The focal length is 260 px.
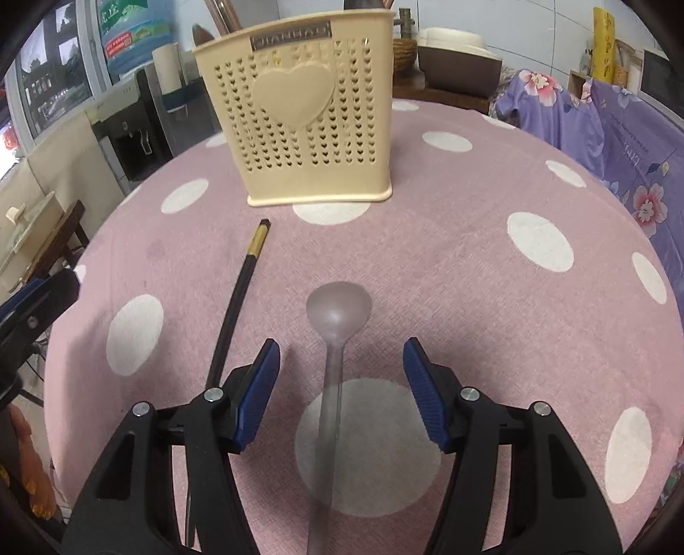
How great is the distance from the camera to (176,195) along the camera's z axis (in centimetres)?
27.7

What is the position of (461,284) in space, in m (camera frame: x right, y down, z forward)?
(0.076, 0.005, 0.155)

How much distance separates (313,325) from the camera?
0.480 feet

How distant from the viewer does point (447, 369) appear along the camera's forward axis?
90 mm

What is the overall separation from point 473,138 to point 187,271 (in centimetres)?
38.5

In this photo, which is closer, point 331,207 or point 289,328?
point 289,328

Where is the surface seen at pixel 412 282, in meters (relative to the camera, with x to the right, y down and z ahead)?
(0.044, 0.004, 0.160)

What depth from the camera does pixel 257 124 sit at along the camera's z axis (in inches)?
6.52

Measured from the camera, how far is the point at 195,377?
130mm

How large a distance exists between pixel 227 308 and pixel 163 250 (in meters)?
0.12

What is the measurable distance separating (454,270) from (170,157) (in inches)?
36.72

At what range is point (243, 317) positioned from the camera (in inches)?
6.09

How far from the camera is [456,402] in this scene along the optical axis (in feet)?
0.24

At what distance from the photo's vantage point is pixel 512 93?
462 millimetres

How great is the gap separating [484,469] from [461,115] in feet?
1.67

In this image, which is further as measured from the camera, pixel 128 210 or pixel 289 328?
pixel 128 210

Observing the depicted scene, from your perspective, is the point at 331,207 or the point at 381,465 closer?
the point at 381,465

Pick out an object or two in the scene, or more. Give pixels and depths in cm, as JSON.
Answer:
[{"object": "pink polka-dot cloth", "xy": [470, 264], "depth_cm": 16.4}, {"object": "translucent spoon", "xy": [335, 337], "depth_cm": 14.0}, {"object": "cream utensil holder", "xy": [299, 119], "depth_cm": 16.2}, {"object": "black chopstick", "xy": [239, 294], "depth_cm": 16.4}]
